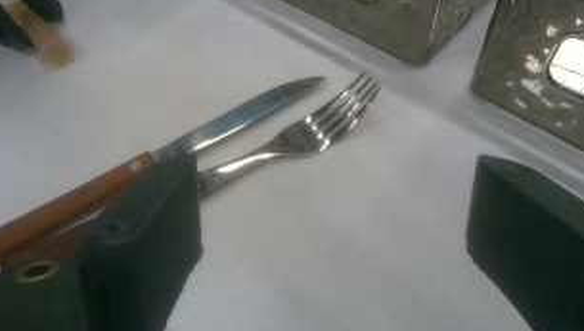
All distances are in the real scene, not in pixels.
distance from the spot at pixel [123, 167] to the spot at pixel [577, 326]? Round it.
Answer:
20 cm
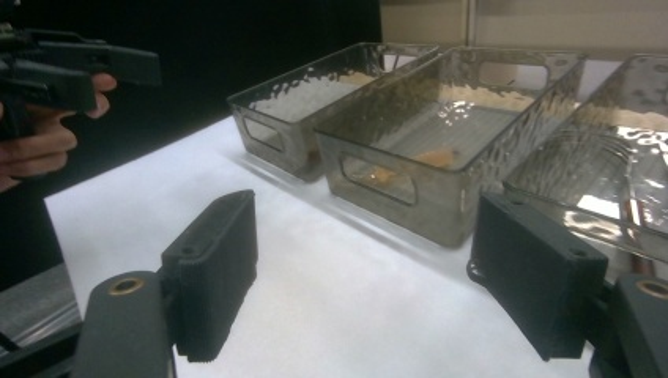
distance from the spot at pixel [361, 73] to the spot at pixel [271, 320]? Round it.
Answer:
46 cm
